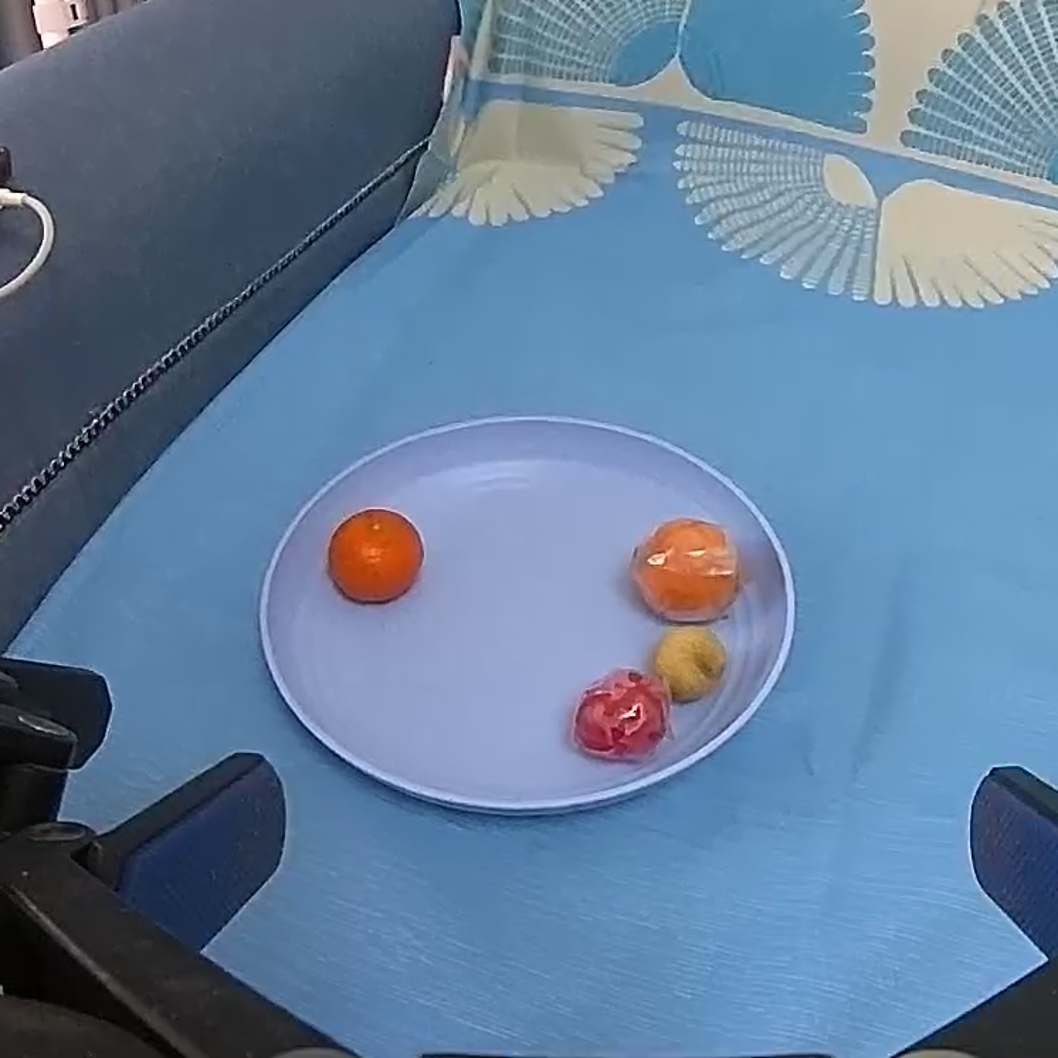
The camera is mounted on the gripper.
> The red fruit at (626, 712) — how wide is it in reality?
3.2 cm or so.
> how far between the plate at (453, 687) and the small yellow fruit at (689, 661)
Around 8.8 cm.
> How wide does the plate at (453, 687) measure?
Around 19.9 cm across.
